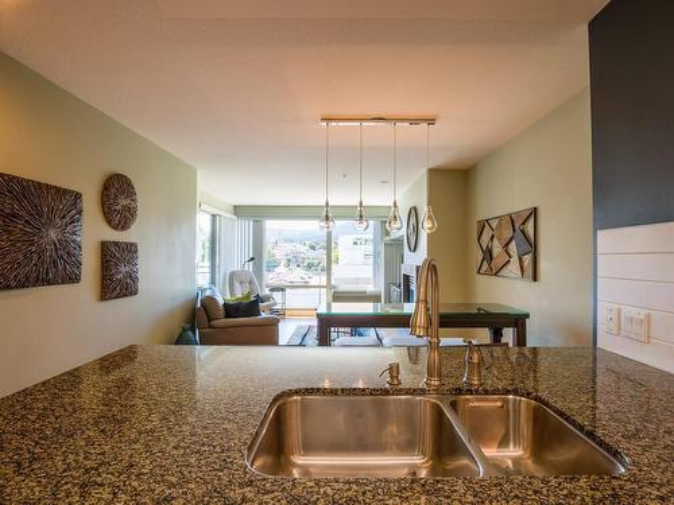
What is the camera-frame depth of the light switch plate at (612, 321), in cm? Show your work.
Opposite edges: (612, 304), (611, 334)
Real span across the view ≈ 10.8 cm
Apparent span = sqrt((612 - 611)^2 + (334 - 304)^2) = 30 px
Focal length ≈ 400 px
Depth = focal length * real span / apparent span = 400 * 10.8 / 30 = 144.0 cm
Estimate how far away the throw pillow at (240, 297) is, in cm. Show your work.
Opposite edges: (225, 301), (252, 293)
Real span across the view ≈ 35.2 cm
Apparent span = sqrt((252 - 225)^2 + (301 - 293)^2) = 28 px
Depth = focal length * real span / apparent span = 400 * 35.2 / 28 = 502.9 cm
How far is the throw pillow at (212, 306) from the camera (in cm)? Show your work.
Opposite edges: (211, 295), (211, 320)
Real span across the view ≈ 29.1 cm
Apparent span = 320 - 295 = 25 px
Depth = focal length * real span / apparent span = 400 * 29.1 / 25 = 465.6 cm
